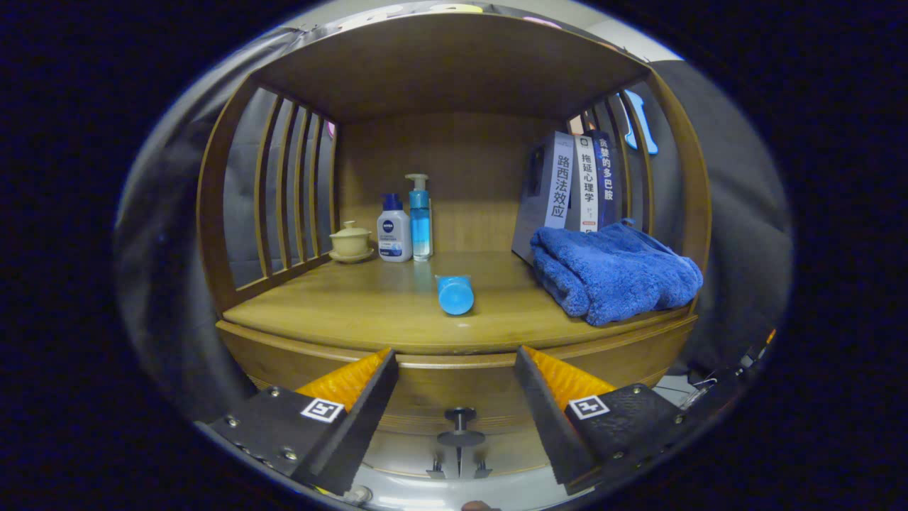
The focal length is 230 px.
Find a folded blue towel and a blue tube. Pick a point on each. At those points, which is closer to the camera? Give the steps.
Folded blue towel: pixel (613, 273), depth ≈ 16.4 cm
Blue tube: pixel (455, 294), depth ≈ 20.3 cm
Comparison: 16.4 < 20.3
Closer to the camera: folded blue towel
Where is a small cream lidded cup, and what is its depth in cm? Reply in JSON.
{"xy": [350, 241], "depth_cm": 39.8}
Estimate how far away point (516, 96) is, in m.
0.330
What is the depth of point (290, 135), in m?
0.241
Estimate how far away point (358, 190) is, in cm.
46.6
